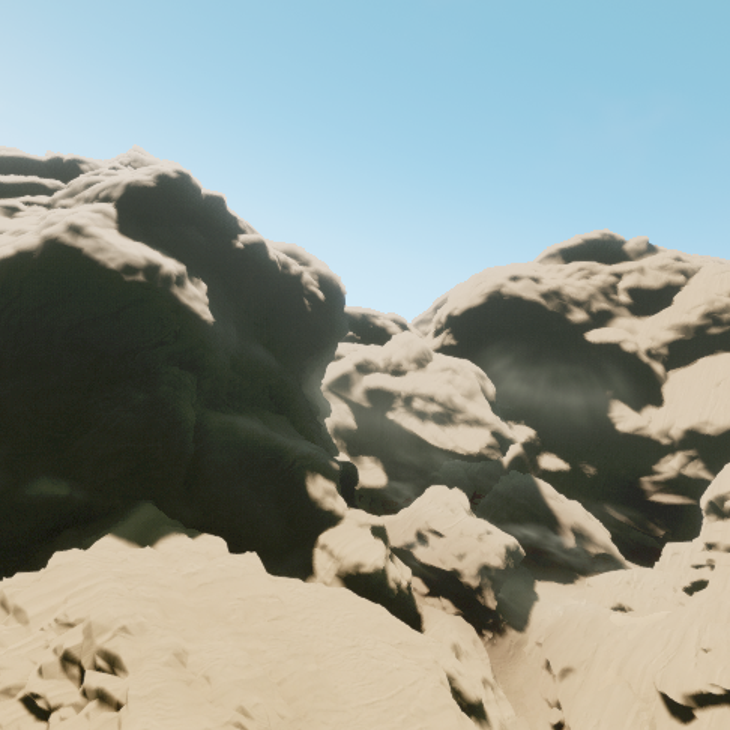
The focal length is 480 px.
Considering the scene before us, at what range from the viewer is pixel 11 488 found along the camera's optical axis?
30714mm

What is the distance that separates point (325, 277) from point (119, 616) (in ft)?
171

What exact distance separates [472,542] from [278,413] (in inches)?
1093

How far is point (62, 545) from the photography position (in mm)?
29290

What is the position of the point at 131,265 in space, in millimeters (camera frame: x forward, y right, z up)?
(40074, -18692, 8065)

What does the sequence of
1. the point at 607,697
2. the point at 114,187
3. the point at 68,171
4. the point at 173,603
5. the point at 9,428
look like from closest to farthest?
the point at 173,603, the point at 9,428, the point at 607,697, the point at 114,187, the point at 68,171

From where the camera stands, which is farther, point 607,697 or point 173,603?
point 607,697

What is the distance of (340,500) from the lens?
45362 millimetres

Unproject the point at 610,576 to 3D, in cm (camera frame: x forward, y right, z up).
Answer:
(5502, 2900, -2483)

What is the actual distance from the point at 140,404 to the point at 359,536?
20.5 metres

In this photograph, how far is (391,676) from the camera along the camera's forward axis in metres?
25.9

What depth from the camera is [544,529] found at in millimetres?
70999

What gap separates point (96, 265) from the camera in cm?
3868

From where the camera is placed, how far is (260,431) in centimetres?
4686

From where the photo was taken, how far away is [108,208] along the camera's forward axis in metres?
44.5

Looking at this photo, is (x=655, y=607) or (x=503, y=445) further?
(x=503, y=445)

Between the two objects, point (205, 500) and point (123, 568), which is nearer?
point (123, 568)

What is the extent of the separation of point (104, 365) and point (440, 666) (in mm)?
32636

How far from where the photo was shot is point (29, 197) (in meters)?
48.8

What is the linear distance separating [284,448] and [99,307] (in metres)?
20.0

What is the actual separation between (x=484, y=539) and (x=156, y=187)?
5363 cm

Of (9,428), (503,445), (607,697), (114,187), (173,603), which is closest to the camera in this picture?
(173,603)

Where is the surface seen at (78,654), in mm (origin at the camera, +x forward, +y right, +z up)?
(19766, -11086, -11296)
